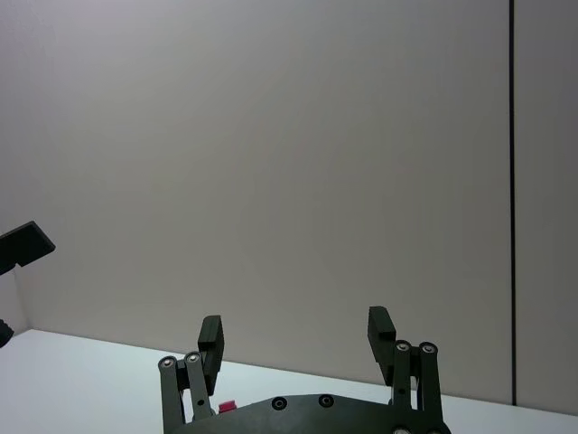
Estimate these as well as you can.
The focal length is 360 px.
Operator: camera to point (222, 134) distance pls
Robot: 51.1 centimetres
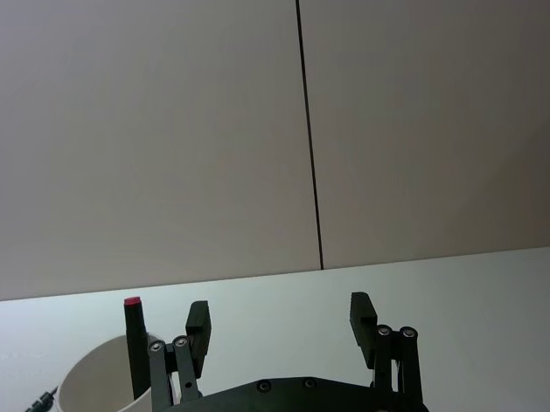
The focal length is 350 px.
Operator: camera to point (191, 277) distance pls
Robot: 59.0 centimetres
